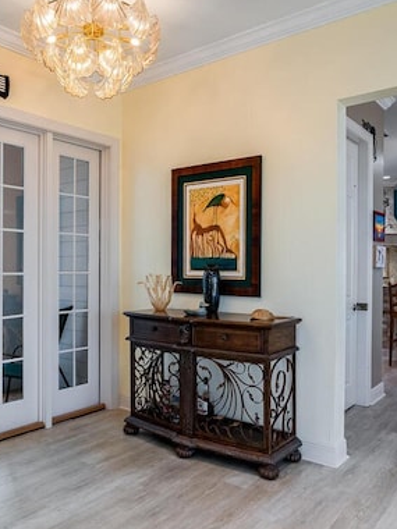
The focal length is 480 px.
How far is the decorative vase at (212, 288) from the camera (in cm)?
347.3
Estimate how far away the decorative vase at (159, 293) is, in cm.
376.4
